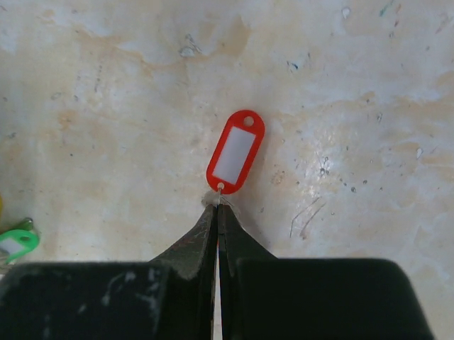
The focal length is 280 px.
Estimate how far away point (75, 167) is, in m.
0.178
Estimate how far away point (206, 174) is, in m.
0.165
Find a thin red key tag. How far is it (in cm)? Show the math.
Location: (243, 132)
Edges: (220, 188), (252, 111)
Span in pixels = sqrt((252 - 220)^2 + (188 - 111)^2) = 83 px
Physical span ≈ 4.8 cm
Depth = focal length * physical span / span in pixels = 280 * 4.8 / 83 = 16.2 cm
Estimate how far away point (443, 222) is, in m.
0.159
